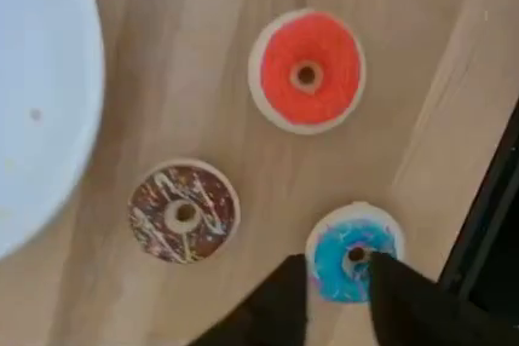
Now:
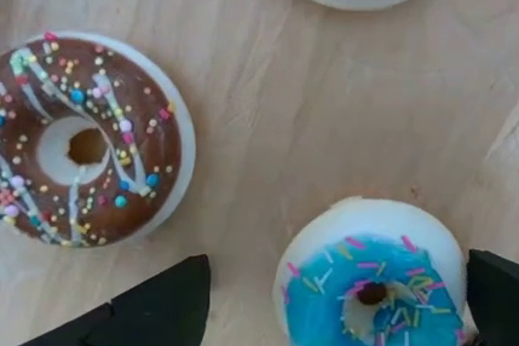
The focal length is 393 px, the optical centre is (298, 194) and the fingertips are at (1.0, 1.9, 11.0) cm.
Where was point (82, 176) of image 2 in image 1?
[186, 227]
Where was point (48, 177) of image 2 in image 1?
[171, 230]
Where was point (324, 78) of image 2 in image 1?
[301, 163]
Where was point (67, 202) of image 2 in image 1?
[182, 242]
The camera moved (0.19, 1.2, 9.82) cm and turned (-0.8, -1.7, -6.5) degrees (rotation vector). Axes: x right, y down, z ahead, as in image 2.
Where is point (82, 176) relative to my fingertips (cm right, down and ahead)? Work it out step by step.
Same point in image 1: (186, 227)
Lens distortion: small
Without the rotation = (186, 227) rotated by (0.8, 1.7, 6.5) degrees = (196, 209)
Parallax in x = 196 - 82 = 114 px
Pixels from centre = 196 - 298 = -102 px
Depth = (focal length · move right - pixels from centre · move ahead) / parallax = (393 · 0.19 - (-102) · 9.82) / 114 = (74.67 - (-1001.64)) / 114 = 1076.31 / 114 = 9.4 cm
Right of the camera = (x - centre x) · depth / focal length = (82 - 298) · 9.4 / 393 = -5.2 cm
Down from the camera = (y - centre y) · depth / focal length = (176 - 194) · 9.4 / 393 = -0.4 cm
Offset = (right, down, depth) - fingertips = (-5.2, -0.4, 9.4) - (1.0, 1.9, 11.0) = (-6.2, -2.3, -1.6) cm
Between the fingers? no
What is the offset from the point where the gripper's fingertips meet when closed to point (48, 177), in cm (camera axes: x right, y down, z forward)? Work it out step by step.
Same point in image 1: (171, 230)
Lens distortion: small
Without the rotation = (171, 230) rotated by (0.8, 1.7, 6.5) degrees = (181, 210)
Parallax in x = 181 - 48 = 133 px
Pixels from centre = 181 - 298 = -117 px
Depth = (focal length · move right - pixels from centre · move ahead) / parallax = (393 · 0.19 - (-117) · 9.82) / 133 = (74.67 - (-1148.94)) / 133 = 1223.61 / 133 = 9.2 cm
Right of the camera = (x - centre x) · depth / focal length = (48 - 298) · 9.2 / 393 = -5.9 cm
Down from the camera = (y - centre y) · depth / focal length = (177 - 194) · 9.2 / 393 = -0.4 cm
Offset = (right, down, depth) - fingertips = (-5.9, -0.4, 9.2) - (1.0, 1.9, 11.0) = (-6.9, -2.3, -1.8) cm
Between the fingers? no
